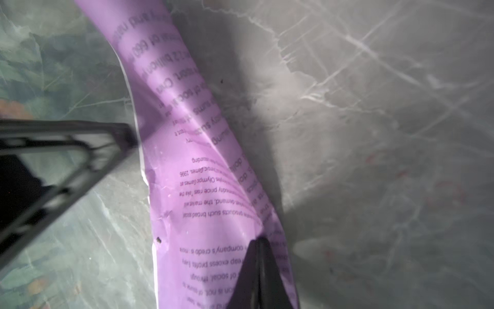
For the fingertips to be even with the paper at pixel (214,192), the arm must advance 9 mm.
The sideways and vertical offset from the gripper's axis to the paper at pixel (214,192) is 22 mm to the left and 29 mm up.
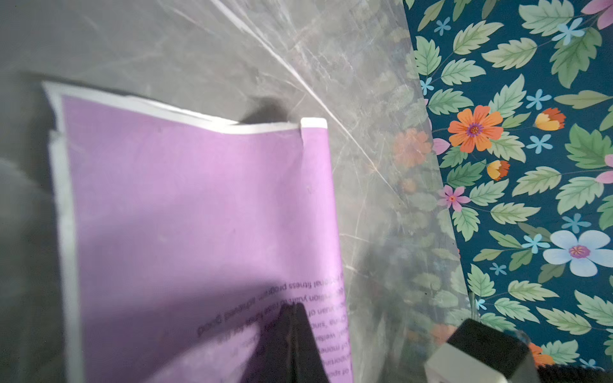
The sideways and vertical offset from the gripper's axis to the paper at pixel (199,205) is 35 mm to the left and 49 mm up.
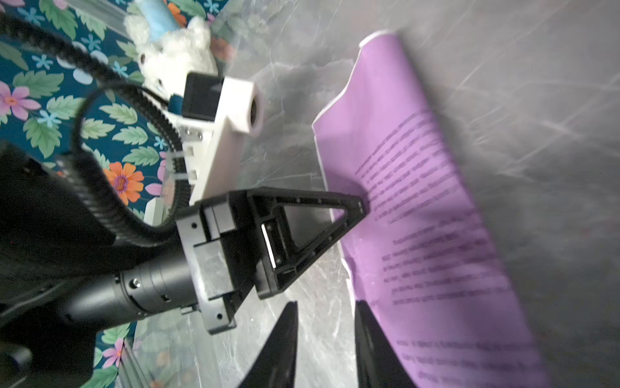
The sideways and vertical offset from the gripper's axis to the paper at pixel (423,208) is 61 mm to the right and 21 mm up.
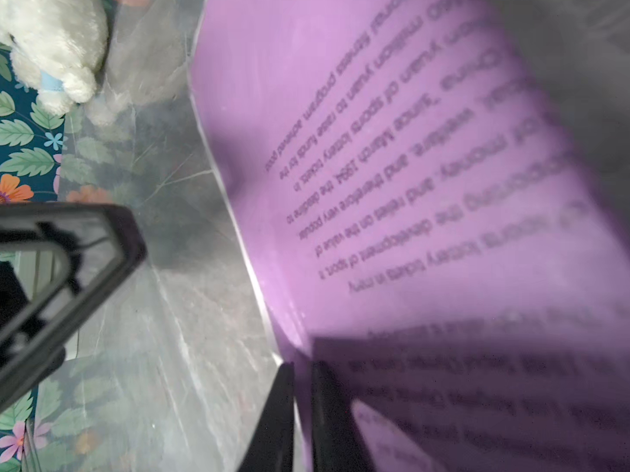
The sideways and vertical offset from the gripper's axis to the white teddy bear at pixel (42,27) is 260 mm to the left and 113 mm up.
